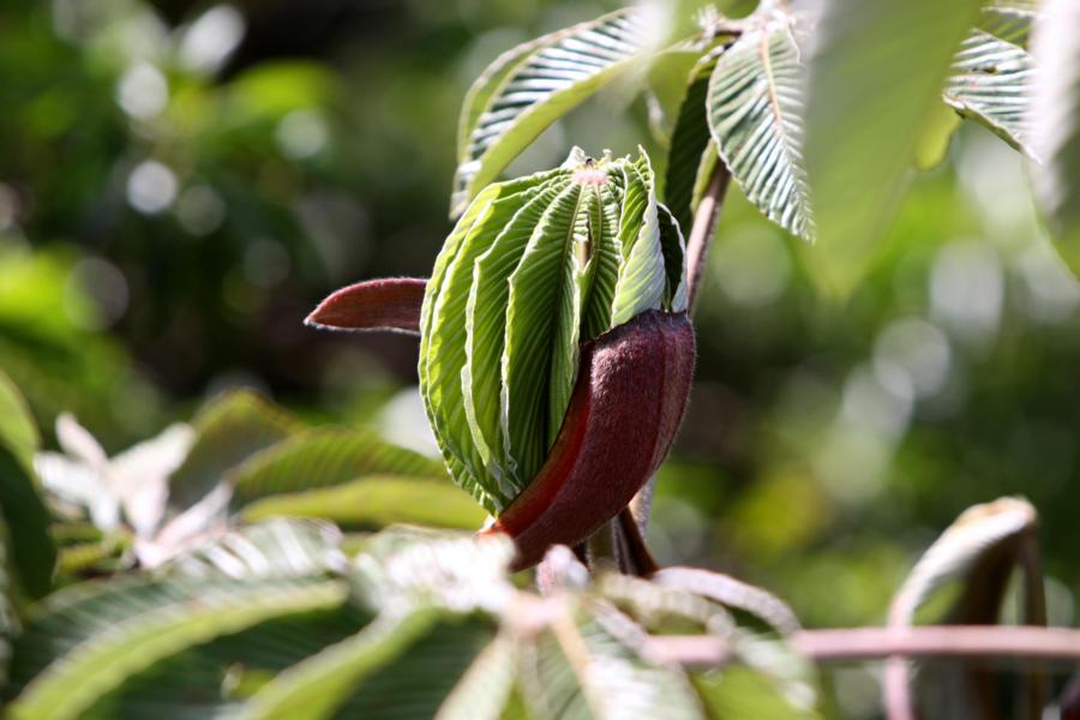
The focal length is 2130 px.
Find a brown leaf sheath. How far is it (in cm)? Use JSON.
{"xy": [607, 433], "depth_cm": 57.3}
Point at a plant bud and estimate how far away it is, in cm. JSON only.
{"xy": [549, 343], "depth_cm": 59.6}
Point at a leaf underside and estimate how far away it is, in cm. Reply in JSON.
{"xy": [765, 124], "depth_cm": 63.5}
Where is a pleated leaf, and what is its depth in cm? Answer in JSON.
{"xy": [454, 333], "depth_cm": 59.6}
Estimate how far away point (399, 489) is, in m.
0.755
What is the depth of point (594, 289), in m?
0.595
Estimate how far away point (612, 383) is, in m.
0.570
